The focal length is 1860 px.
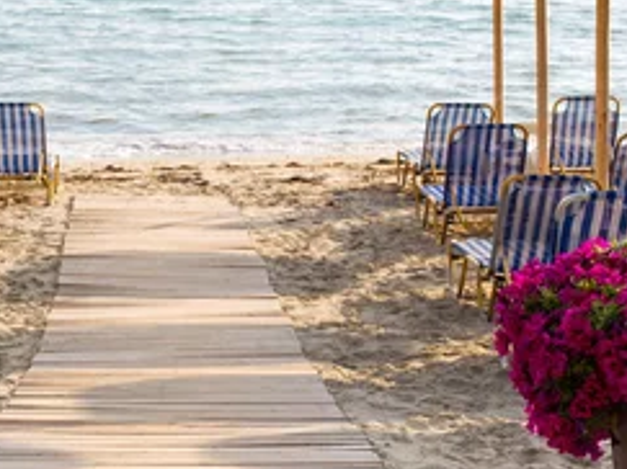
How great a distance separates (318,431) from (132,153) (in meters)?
14.2

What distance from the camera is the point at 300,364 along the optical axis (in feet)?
27.6

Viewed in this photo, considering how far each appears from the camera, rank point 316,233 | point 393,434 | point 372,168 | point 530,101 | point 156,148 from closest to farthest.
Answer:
point 393,434
point 316,233
point 372,168
point 156,148
point 530,101

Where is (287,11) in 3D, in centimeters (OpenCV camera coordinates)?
(-52, -454, 3791)

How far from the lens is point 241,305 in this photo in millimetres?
9701

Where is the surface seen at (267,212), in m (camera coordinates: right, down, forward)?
(-0.33, -0.15, 13.10)

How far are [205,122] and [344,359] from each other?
1553 centimetres

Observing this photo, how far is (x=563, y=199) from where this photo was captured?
8.91 metres

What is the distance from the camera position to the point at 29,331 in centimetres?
922

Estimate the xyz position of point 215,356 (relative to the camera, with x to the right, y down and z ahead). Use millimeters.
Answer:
(-446, 557, 8485)

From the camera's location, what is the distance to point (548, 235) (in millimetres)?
8842

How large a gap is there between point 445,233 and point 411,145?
1040 centimetres

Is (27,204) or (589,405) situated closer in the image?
(589,405)

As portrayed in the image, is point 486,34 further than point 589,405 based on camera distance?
Yes

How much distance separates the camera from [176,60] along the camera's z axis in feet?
99.5

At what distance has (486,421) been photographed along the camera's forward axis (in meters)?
7.63

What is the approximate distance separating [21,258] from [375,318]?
253cm

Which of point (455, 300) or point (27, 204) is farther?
point (27, 204)

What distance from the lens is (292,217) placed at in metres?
12.9

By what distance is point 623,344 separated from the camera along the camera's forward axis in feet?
17.5

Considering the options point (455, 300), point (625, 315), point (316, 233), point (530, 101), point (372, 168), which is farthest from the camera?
point (530, 101)

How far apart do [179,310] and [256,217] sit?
3.41 meters

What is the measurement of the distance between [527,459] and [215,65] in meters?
23.1
